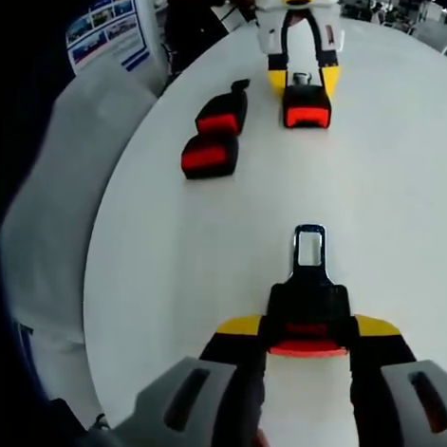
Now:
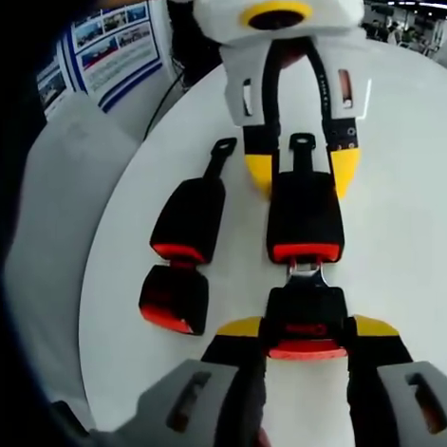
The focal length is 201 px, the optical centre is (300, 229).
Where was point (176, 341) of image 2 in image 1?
[205, 191]
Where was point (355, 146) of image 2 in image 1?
[336, 65]
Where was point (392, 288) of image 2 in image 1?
[372, 145]
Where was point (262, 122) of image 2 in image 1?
[280, 52]
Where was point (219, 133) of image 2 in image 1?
[233, 79]
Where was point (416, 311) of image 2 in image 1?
[394, 160]
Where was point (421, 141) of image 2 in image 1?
[389, 82]
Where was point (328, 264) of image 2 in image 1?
[325, 131]
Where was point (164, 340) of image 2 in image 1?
[194, 195]
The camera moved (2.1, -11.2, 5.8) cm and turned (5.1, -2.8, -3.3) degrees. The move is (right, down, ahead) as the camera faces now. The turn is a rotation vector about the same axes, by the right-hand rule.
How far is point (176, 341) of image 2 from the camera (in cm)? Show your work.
Match in image 1: (205, 191)
Lens distortion: too large to triangulate
Depth ≈ 11.8 cm
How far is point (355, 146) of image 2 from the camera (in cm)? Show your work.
Match in image 1: (336, 65)
Lens distortion: too large to triangulate
Depth ≈ 13.0 cm
